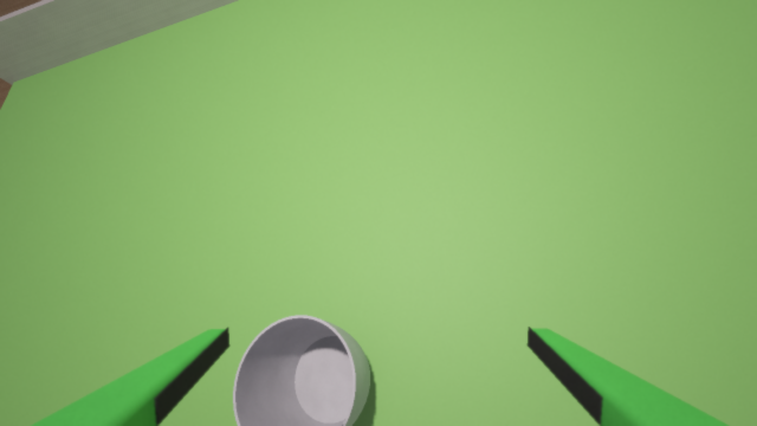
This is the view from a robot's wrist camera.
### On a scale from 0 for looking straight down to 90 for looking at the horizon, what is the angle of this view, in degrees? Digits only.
27

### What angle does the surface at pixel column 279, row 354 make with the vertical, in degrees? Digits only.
7

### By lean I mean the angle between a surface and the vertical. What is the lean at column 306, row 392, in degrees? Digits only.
90

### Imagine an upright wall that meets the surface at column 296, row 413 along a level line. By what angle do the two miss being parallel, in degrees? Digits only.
13

